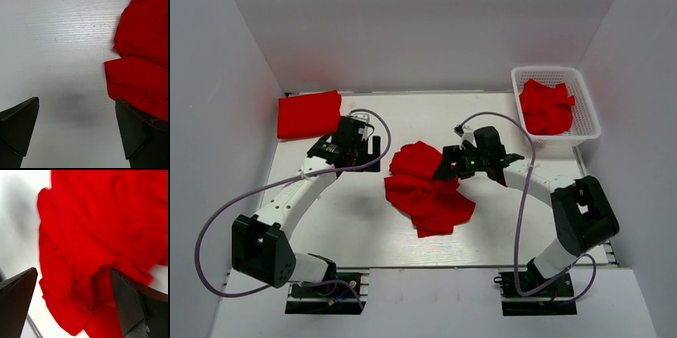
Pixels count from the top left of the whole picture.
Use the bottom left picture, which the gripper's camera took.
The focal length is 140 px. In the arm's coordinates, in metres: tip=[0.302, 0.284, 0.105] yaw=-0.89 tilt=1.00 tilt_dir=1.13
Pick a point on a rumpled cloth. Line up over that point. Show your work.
Rumpled cloth: pixel (107, 222)
Spot straight below the gripper: (99, 266)
Error right in the picture ≈ 0.008 m
Error up in the picture ≈ 0.064 m
Picture right, in the arm's axes = (cos(yaw), sin(yaw)) = (cos(-0.89), sin(-0.89)) = (0.629, -0.777)
Picture up, in the arm's axes = (-sin(yaw), cos(yaw)) = (0.777, 0.629)
Move = error right × picture right + error up × picture up = 0.008 × (0.629, -0.777) + 0.064 × (0.777, 0.629) = (0.055, 0.034) m
Target = tip + move = (0.302, 0.284) + (0.055, 0.034) = (0.357, 0.318) m
Distance to move = √(0.055² + 0.034²) = 0.065 m
Lined up already (within 0.02 m)? 0.065 ≥ 0.02, so no
